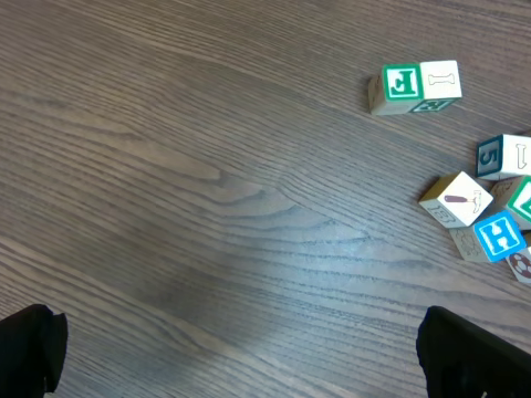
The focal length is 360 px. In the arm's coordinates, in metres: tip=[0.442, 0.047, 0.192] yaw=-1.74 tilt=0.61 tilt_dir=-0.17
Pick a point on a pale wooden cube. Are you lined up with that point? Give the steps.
Pale wooden cube: at (456, 199)
Where the gripper would land if lowered vertically: (225, 280)
Gap right in the picture ≈ 0.171 m
Gap up in the picture ≈ 0.063 m
Picture right, in the arm's axes = (cos(yaw), sin(yaw)) = (cos(-1.74), sin(-1.74)) = (-0.168, -0.986)
Picture up, in the arm's axes = (-sin(yaw), cos(yaw)) = (0.986, -0.168)
Move = gap right × picture right + gap up × picture up = 0.171 × (-0.168, -0.986) + 0.063 × (0.986, -0.168) = (0.033, -0.179) m
Goal = tip + move = (0.442, 0.047) + (0.033, -0.179) = (0.475, -0.132) m
Length of the move = √(0.033² + (-0.179)²) = 0.182 m
Lined up (within 0.02 m)? 0.182 ≥ 0.02, so no
